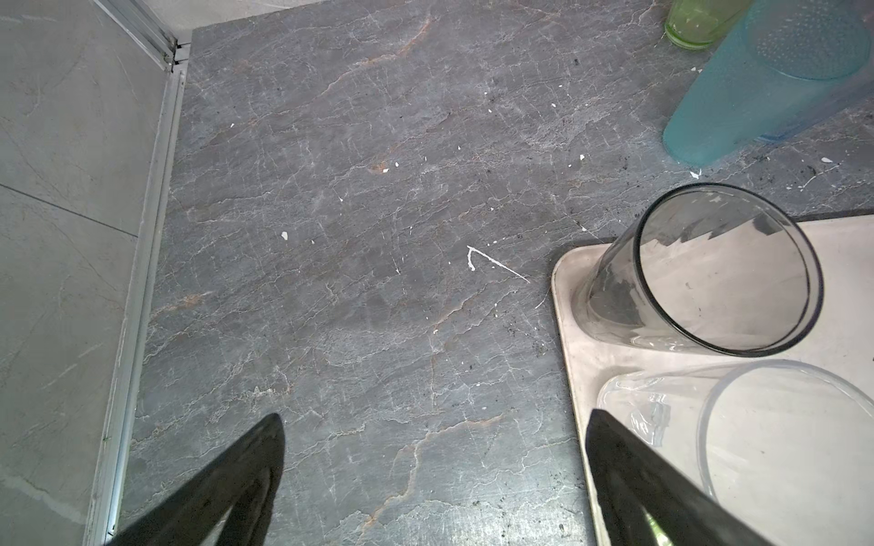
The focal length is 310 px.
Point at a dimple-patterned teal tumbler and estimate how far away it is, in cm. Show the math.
Pixel: (796, 46)
Opposite edges: (727, 37), (790, 118)
Span in pixels = √((790 - 727)² + (118 - 37)²) = 103 px
Physical span ≈ 7.8 cm
Depth = focal length × physical span / span in pixels = 310 × 7.8 / 103 = 23.5 cm
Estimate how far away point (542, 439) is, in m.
0.262
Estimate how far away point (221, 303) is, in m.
0.323
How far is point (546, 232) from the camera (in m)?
0.311
